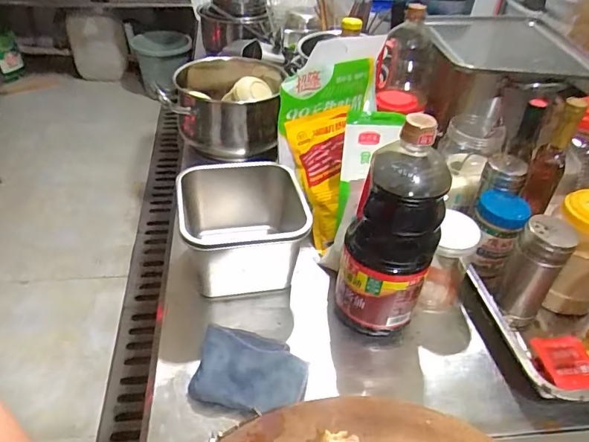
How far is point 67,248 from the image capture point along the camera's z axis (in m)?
1.745

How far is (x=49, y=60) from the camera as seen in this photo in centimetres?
207.6

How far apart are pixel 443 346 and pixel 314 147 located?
0.362 meters

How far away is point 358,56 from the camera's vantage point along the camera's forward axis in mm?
709

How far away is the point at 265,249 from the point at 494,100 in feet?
1.650

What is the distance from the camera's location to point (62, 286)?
5.327 feet

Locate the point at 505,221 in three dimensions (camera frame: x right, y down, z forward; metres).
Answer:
(0.296, 0.001, 0.636)

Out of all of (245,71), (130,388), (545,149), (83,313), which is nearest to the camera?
(545,149)

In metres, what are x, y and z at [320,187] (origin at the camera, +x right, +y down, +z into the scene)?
(0.043, -0.056, 0.754)

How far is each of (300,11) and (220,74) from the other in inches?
15.37

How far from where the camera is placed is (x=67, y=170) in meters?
1.969

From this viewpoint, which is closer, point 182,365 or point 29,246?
point 182,365

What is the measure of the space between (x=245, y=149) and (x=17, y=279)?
1.216 meters

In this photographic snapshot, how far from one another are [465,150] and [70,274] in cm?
147.2

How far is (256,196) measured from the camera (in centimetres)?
75.3

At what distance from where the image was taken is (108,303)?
1582 mm

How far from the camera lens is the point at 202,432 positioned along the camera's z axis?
20.29 inches

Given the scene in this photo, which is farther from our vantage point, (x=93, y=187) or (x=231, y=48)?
(x=93, y=187)

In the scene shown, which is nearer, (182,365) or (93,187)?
(182,365)

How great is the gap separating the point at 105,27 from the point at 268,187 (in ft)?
5.248

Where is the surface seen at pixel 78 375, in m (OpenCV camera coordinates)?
(-0.686, 0.490, 1.439)

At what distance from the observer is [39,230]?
70.00 inches

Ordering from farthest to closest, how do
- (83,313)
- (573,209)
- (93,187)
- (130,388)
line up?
(93,187), (83,313), (130,388), (573,209)
